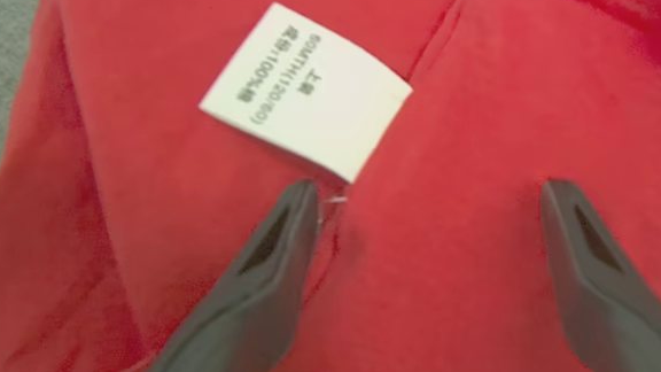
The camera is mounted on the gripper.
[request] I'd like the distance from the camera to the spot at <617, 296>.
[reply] ~74 mm
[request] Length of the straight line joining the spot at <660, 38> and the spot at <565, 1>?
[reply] ~28 mm
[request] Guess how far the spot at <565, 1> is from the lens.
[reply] ~135 mm
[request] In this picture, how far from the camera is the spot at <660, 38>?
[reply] ~133 mm
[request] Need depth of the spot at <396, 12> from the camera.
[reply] ~138 mm
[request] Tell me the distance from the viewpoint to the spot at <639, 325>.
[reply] ~69 mm
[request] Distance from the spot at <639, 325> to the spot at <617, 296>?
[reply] ~6 mm
